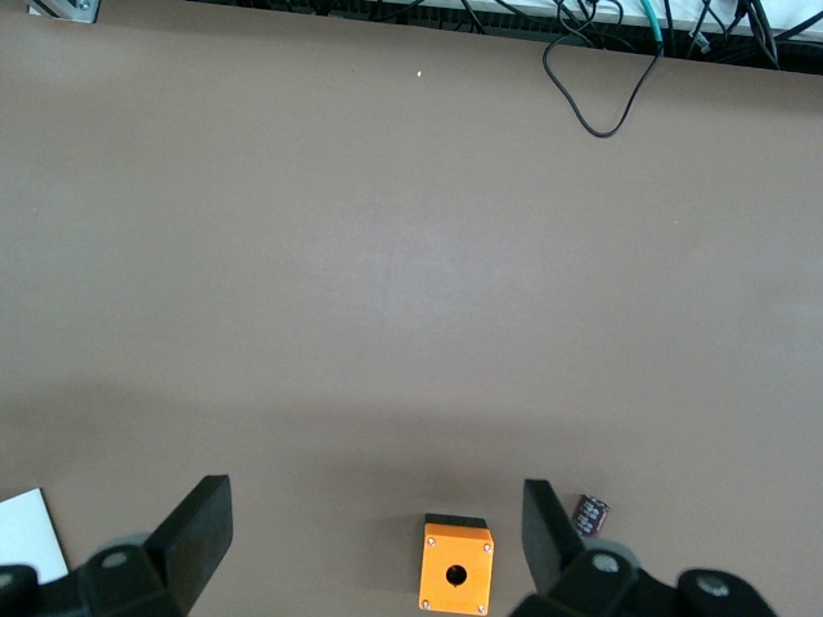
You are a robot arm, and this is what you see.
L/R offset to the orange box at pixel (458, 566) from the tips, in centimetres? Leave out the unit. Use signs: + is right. +6.0
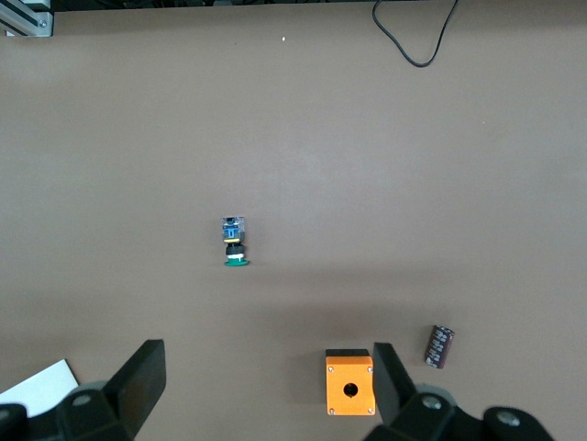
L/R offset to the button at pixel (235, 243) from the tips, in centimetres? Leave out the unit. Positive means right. -8.4
